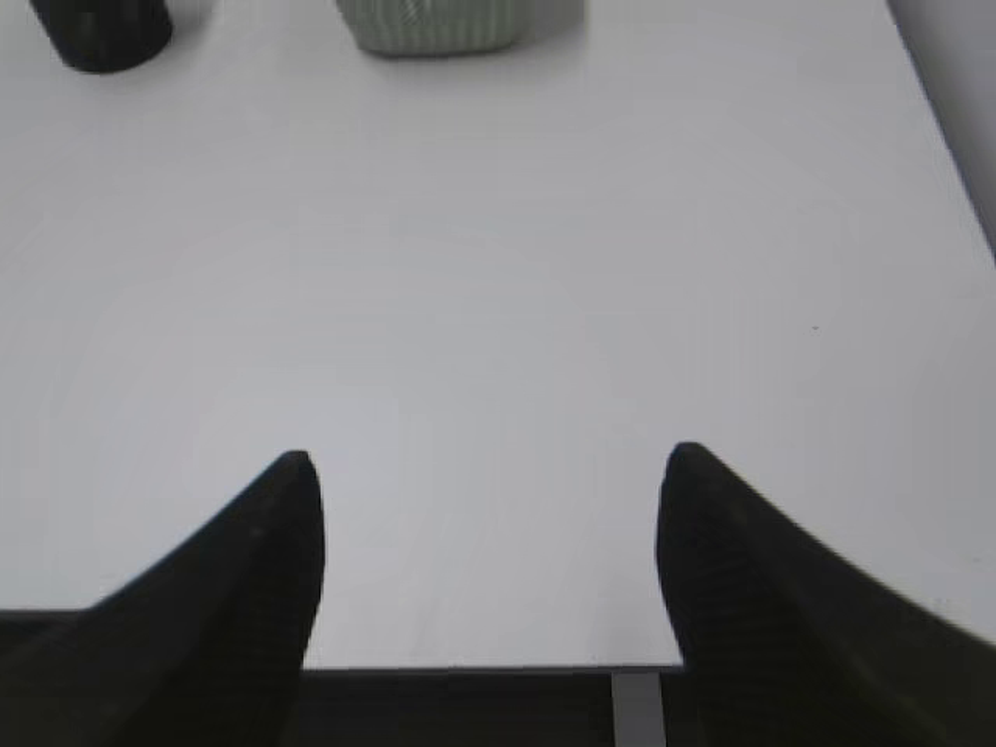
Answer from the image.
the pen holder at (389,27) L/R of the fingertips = left
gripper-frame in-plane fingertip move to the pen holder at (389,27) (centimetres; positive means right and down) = [-6, -5]
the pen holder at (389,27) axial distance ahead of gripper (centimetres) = 43
